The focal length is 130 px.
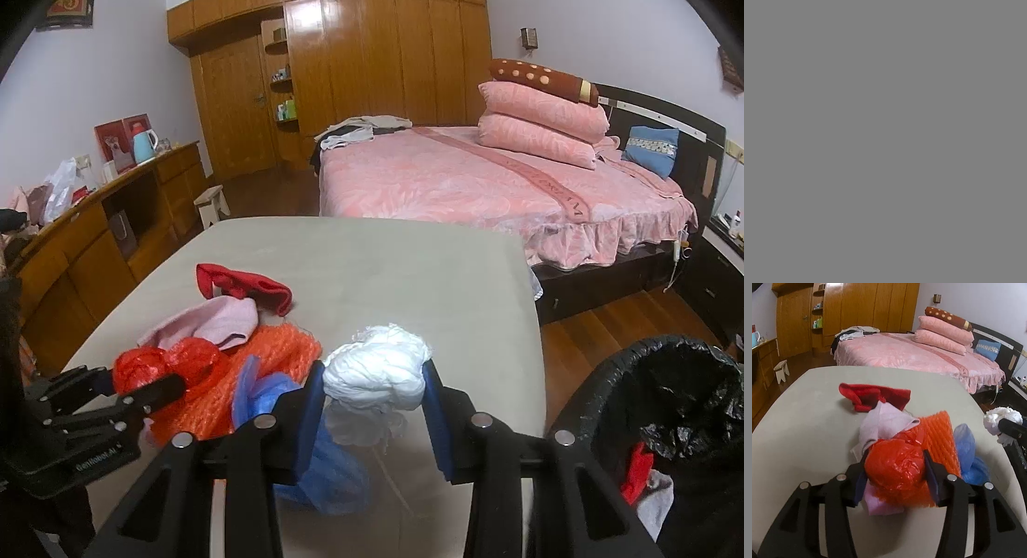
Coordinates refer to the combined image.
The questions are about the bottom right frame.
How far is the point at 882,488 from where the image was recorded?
0.092m

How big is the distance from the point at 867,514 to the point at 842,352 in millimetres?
1288

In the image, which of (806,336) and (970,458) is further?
(806,336)

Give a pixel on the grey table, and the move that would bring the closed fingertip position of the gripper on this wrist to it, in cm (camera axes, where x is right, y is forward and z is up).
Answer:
(790, 431), offset (-19.8, 6.5, 1.7)

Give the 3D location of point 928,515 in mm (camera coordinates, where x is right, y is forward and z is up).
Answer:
(45, 120, -114)

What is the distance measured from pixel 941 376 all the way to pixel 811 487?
48.1 cm

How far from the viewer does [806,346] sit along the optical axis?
2.452 meters

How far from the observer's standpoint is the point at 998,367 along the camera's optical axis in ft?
3.952

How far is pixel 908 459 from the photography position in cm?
9.4

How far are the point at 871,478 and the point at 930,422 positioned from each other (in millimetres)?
113

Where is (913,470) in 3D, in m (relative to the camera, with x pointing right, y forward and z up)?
(0.018, 0.090, -0.037)

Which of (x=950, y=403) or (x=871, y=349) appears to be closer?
(x=950, y=403)

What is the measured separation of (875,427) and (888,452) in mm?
58

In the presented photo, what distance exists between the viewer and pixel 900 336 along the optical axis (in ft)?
4.885

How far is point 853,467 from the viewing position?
90mm

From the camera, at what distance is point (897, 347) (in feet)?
2.884

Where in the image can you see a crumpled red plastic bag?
[896, 464]

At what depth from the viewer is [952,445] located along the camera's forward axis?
130 mm

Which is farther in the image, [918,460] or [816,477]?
[816,477]
